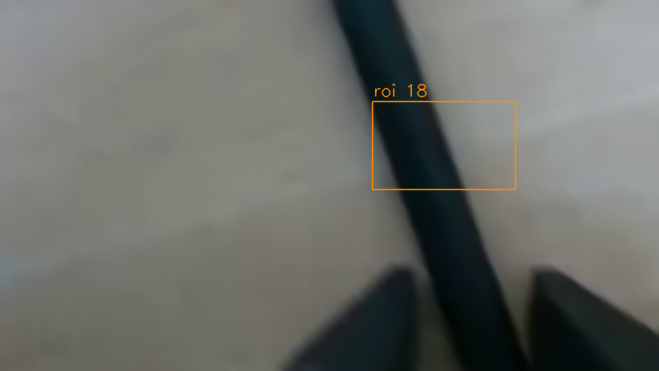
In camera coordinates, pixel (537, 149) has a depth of 3.8 inches.
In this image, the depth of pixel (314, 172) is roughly 4.1 inches.
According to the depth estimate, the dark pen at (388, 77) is 3.8 inches from the camera.
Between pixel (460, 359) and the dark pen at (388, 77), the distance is 1.7 inches.
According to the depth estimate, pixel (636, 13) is 3.6 inches from the camera.
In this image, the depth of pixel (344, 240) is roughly 4.1 inches.
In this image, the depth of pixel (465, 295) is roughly 3.8 inches.
